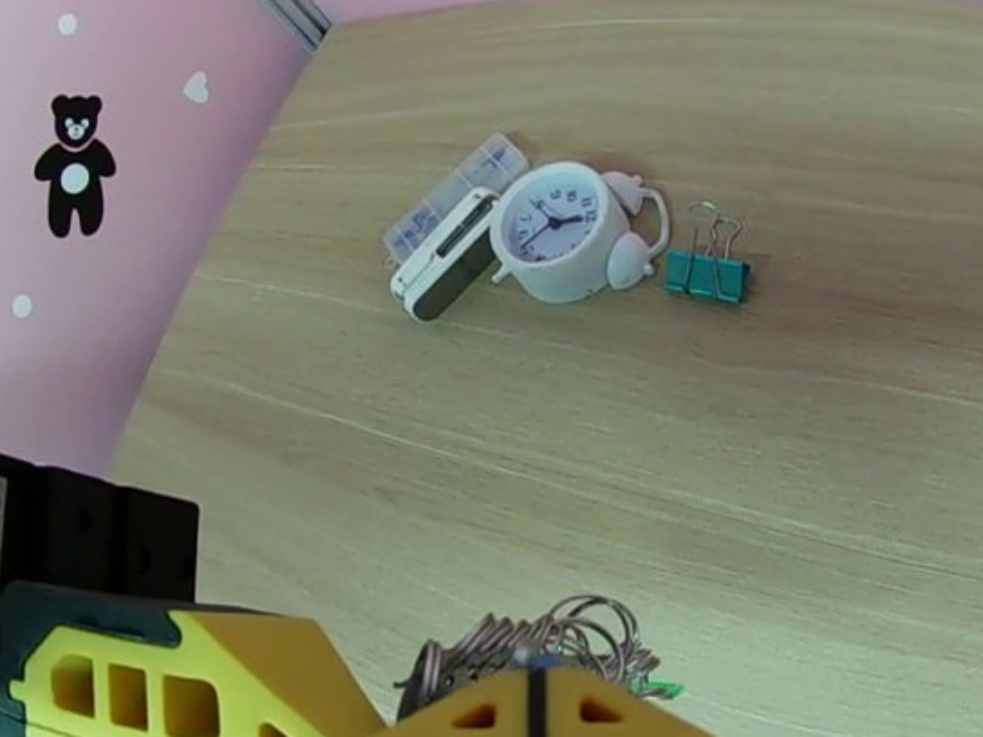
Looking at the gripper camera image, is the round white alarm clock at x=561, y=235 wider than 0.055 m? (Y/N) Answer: Y
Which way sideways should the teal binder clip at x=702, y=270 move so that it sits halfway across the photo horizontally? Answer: left
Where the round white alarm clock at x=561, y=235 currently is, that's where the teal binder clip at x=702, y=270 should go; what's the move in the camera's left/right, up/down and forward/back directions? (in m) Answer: 0.084 m to the left / 0.025 m up / 0.041 m forward
